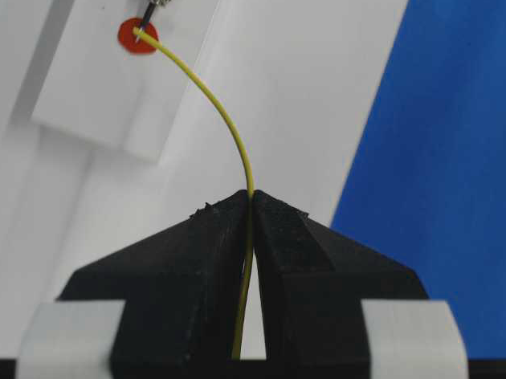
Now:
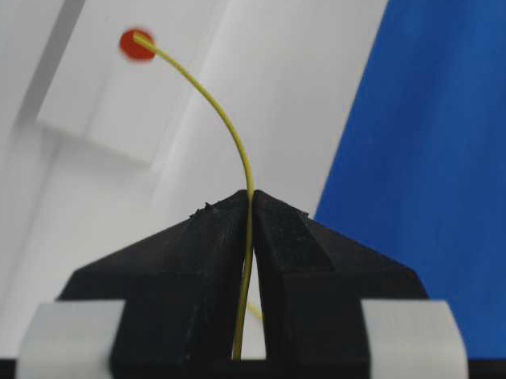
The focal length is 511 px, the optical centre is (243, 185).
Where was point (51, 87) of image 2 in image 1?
[46, 84]
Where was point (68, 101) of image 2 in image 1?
[64, 99]
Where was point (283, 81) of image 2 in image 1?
[294, 72]
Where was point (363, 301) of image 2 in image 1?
on the gripper
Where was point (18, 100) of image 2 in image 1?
[13, 97]
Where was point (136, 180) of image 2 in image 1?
[138, 180]
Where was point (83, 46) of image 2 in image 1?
[80, 40]
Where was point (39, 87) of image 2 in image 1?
[35, 82]
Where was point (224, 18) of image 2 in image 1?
[231, 5]
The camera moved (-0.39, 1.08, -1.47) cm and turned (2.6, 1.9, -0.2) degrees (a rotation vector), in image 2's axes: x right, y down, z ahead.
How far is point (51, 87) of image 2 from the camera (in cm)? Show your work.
Same point in image 1: (46, 84)
Lens distortion: small
With the camera's turn undone = (46, 84) rotated by (-2.6, -1.9, 0.2) degrees = (28, 106)
Parallax in x = 28 − 51 = -23 px
Pixels from centre = 28 − 243 = -215 px
Depth = (focal length × move right − pixels from centre × move ahead) / parallax = (511 × (-0.39) − (-215) × (-1.47)) / (-23) = (-199.29 − 316.05) / (-23) = -515.34 / (-23) = 22.4 cm
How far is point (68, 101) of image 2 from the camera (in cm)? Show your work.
Same point in image 1: (64, 99)
Lens distortion: small
With the camera's turn undone = (64, 99) rotated by (-2.6, -1.9, 0.2) degrees = (46, 121)
Parallax in x = 46 − 68 = -22 px
Pixels from centre = 46 − 243 = -197 px
Depth = (focal length × move right − pixels from centre × move ahead) / parallax = (511 × (-0.39) − (-197) × (-1.47)) / (-22) = (-199.29 − 289.59) / (-22) = -488.88 / (-22) = 22.2 cm
